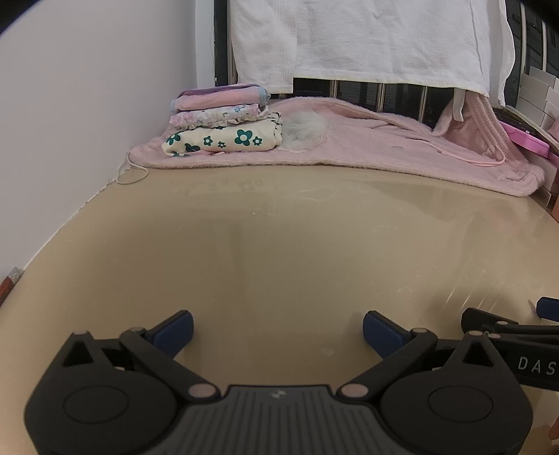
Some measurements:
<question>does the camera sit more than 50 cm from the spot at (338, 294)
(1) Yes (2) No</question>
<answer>2</answer>
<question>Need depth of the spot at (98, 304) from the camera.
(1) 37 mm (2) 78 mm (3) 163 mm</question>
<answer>3</answer>
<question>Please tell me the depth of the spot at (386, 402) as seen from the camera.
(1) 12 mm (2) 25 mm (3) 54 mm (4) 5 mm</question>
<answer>3</answer>
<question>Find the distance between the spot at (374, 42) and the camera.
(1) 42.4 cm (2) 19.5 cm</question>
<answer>1</answer>
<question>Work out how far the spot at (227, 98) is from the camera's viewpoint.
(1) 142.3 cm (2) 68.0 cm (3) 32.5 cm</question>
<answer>3</answer>
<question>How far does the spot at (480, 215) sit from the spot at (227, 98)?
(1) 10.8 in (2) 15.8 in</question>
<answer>2</answer>
